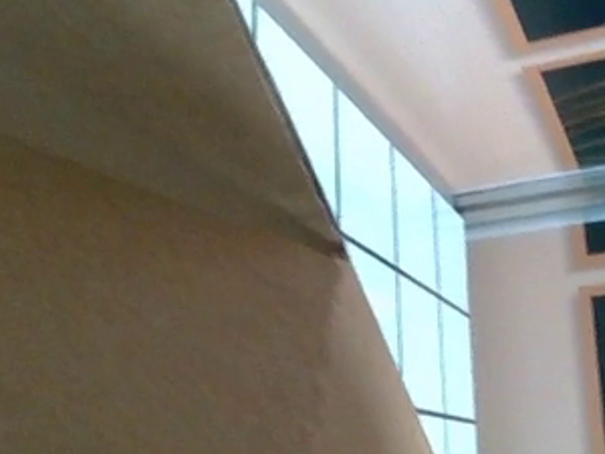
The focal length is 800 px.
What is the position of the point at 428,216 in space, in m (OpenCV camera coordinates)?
(0.105, -0.008, 0.661)

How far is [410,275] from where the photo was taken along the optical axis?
1.973 ft

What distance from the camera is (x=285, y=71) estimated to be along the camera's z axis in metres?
0.46

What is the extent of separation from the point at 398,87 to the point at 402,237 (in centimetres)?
11.2

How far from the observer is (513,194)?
2.630 feet

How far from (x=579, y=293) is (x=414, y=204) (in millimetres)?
248

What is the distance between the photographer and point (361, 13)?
514 millimetres

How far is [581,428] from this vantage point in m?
0.73

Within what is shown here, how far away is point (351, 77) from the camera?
55.9cm

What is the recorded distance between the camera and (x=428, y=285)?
635mm

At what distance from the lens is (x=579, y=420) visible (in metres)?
0.73

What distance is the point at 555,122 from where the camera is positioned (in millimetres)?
666

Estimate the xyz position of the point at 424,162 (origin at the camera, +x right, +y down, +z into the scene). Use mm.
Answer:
(106, -55, 695)

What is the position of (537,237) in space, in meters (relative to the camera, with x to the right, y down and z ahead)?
(0.242, 0.009, 0.805)
